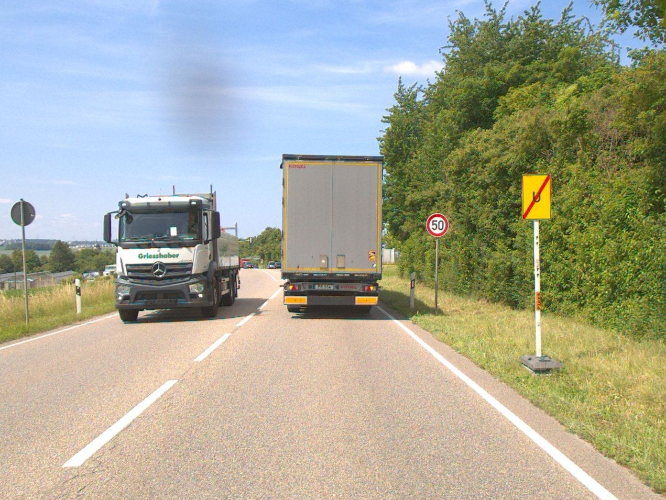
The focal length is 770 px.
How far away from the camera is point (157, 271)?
67.0 feet

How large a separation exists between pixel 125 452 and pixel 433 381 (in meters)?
4.58

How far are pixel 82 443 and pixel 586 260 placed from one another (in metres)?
12.0

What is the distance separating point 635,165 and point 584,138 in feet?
16.9

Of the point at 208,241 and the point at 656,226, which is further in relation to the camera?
the point at 208,241

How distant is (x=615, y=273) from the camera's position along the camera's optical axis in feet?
47.0

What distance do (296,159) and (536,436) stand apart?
12883 mm

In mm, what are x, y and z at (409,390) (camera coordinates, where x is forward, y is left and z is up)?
(9005, -899, -1570)

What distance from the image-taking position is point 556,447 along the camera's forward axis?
6407 millimetres

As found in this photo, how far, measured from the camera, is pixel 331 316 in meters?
20.2

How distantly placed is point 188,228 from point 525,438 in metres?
16.7

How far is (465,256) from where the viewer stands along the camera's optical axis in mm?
27242

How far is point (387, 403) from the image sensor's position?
8.21m

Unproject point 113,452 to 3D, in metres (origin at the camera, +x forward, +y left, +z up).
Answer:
(6.16, 1.75, -1.54)

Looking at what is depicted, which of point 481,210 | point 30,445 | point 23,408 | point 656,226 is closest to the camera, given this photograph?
point 30,445

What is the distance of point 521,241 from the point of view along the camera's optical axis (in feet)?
67.1

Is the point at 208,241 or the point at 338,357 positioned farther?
the point at 208,241

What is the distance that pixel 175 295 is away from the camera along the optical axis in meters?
20.5

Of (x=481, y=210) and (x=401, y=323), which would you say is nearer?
(x=401, y=323)

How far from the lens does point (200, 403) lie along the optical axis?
8226 mm

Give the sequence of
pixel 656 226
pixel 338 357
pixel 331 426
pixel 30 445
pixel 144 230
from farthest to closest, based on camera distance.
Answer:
1. pixel 144 230
2. pixel 656 226
3. pixel 338 357
4. pixel 331 426
5. pixel 30 445

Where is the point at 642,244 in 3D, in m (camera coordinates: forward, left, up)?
(13.35, -5.39, 0.09)

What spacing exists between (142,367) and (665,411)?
704 centimetres
